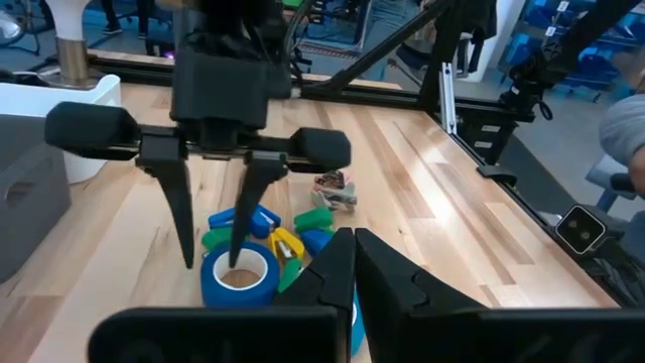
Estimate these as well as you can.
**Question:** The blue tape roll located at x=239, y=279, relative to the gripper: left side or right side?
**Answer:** left

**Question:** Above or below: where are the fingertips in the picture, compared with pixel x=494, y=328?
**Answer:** above

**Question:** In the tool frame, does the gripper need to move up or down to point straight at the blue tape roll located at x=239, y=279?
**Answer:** down

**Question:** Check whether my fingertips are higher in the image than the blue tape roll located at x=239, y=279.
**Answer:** yes

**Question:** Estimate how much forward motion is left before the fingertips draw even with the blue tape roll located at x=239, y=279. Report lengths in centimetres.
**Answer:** 13.6

